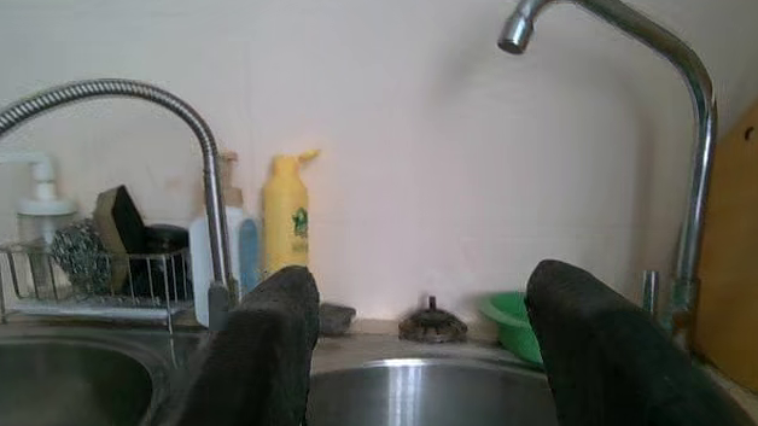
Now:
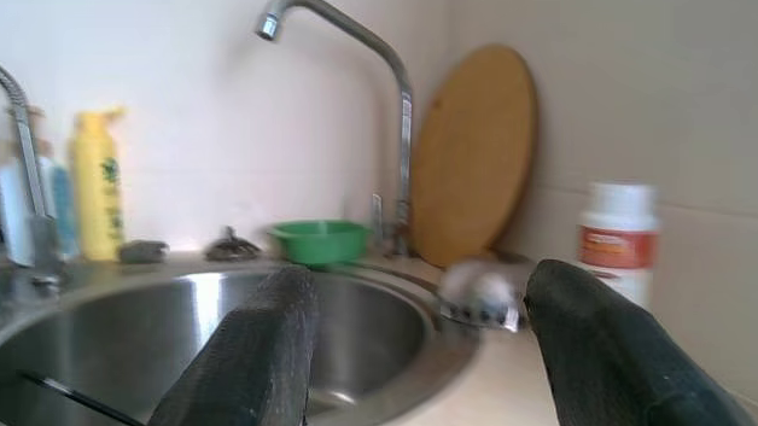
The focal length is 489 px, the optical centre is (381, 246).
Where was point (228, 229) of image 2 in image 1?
[430, 300]
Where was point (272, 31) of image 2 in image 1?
[519, 38]
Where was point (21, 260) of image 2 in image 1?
[203, 320]
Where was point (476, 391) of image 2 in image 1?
out of view
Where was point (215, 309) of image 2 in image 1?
[411, 415]
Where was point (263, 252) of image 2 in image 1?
[472, 334]
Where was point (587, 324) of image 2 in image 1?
on the gripper
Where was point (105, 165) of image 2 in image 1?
[294, 217]
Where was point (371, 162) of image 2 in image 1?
[626, 215]
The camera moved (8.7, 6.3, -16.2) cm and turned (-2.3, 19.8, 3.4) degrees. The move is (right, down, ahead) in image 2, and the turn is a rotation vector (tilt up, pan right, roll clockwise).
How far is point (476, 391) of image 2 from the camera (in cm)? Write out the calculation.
Match in image 1: out of view, so can't triangulate
Depth ≈ 32.7 cm
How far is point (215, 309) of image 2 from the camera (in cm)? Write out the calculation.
Match in image 1: (411, 415)
Lens distortion: small
Without the rotation = (411, 415) rotated by (2.3, -19.8, -3.4) degrees = (249, 402)
Shift in y = 402 - 309 = 93 px
Pixels from centre = 402 - 246 = 156 px
Depth = (focal length × move down - pixels from centre × move ahead) / shift = (489 × 6.3 - 156 × (-16.2)) / 93 = (3080.7 - (-2527.2)) / 93 = 5607.9 / 93 = 60.3 cm
